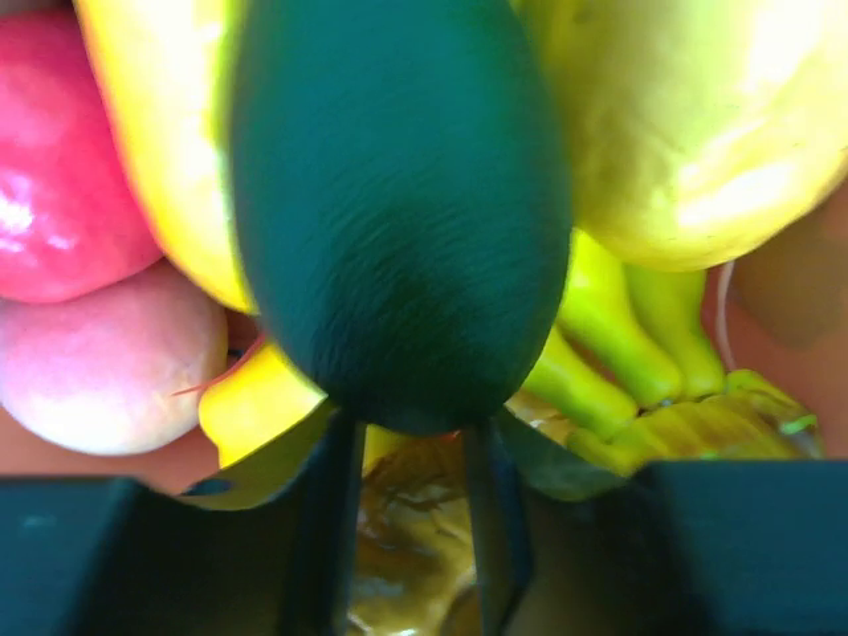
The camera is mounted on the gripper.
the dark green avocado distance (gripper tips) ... 8.1 cm
